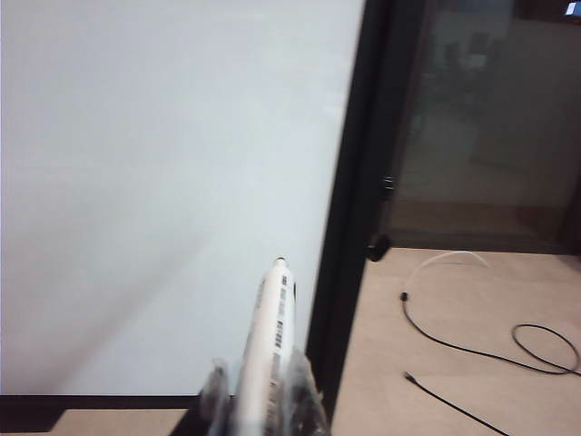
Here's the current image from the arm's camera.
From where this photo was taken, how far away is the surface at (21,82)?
26.4 centimetres
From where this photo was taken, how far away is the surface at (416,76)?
185.8 centimetres
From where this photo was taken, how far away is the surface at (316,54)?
27.7 centimetres
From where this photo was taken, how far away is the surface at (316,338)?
37.1 centimetres
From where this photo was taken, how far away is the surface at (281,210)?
32.0 centimetres
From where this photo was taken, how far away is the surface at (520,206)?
225.3 centimetres
